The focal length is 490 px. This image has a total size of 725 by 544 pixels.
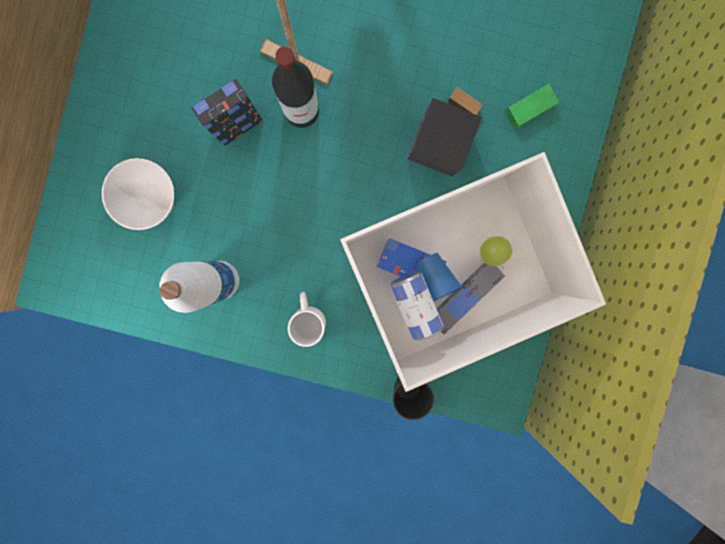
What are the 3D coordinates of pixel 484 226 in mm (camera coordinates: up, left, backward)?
(102, -274, -1107)

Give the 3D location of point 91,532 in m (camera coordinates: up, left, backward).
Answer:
(-1.069, 1.115, -2.029)

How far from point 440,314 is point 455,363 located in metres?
0.18

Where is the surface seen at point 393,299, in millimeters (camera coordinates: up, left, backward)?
(-62, -70, -1106)

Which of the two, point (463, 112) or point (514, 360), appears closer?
point (463, 112)

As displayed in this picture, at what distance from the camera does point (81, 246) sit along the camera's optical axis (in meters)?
1.08

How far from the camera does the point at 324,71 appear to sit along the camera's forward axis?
107.4 centimetres

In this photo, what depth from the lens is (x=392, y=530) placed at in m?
2.07

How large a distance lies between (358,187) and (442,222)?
204mm

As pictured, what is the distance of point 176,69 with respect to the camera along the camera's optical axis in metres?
1.07

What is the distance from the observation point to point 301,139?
3.575 feet

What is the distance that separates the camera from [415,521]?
2073 mm

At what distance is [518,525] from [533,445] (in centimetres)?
35.0

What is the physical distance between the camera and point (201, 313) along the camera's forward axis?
1.10m

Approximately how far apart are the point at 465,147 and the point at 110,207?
749mm

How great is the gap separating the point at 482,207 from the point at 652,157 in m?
0.35

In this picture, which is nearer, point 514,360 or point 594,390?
point 594,390

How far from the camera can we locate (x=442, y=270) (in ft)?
3.18

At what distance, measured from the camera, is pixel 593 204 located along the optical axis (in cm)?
120.5

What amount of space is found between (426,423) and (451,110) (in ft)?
4.70
